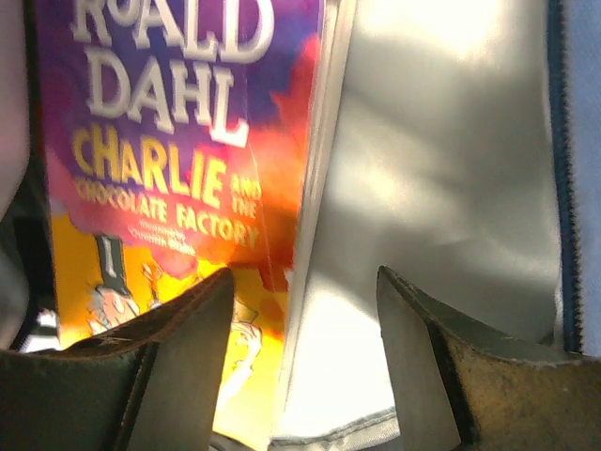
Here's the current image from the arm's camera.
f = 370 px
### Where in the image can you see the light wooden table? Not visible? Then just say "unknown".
unknown

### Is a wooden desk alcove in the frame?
No

### Estimate the distance between the camera and the spot at (130, 52). I need it in mm. A rough figure will do.
The spot at (130, 52) sits 128 millimeters from the camera.

### Looking at this photo, what's the depth of the book at (170, 188), in mm? A rough figure will do. Not visible? Then just say "unknown".
The book at (170, 188) has a depth from the camera of 143 millimeters.

